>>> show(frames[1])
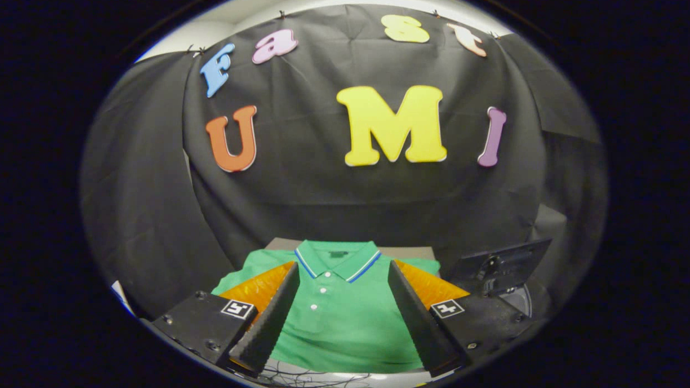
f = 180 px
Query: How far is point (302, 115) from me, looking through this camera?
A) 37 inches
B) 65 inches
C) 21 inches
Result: C
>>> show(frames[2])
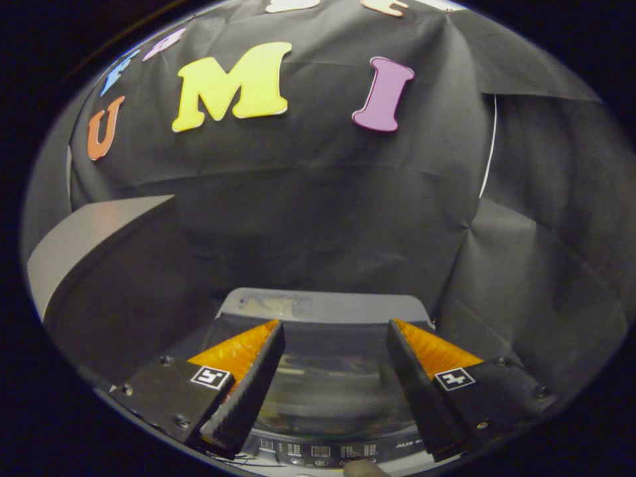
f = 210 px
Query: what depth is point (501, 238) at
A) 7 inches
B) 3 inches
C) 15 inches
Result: C
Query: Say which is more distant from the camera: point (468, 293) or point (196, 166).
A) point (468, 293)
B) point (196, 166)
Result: A
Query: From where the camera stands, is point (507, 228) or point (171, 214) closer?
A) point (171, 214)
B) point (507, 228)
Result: B
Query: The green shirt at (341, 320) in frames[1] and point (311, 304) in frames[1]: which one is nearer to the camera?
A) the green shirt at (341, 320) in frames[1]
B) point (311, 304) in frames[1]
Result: A
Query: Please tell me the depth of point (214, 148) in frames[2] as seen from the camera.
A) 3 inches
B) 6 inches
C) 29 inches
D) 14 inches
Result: D
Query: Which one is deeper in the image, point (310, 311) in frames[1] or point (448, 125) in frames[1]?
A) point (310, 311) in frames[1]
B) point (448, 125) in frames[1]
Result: B
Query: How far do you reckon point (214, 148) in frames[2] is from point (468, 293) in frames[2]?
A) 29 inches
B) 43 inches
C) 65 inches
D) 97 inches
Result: A
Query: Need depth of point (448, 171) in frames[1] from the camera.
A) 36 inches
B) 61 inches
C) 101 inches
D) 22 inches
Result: D
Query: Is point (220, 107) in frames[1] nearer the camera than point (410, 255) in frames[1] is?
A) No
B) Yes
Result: A
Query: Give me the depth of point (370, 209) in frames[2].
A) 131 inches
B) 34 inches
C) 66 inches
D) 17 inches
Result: D
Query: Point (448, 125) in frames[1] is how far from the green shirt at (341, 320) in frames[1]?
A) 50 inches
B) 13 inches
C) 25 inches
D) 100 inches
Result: C
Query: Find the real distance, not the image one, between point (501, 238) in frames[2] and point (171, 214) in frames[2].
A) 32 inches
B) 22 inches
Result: A
